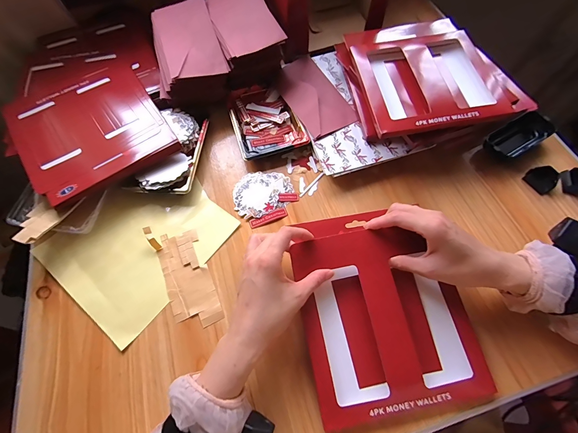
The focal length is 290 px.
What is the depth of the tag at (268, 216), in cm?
43.9
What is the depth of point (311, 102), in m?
0.505
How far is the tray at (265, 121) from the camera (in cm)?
51.1
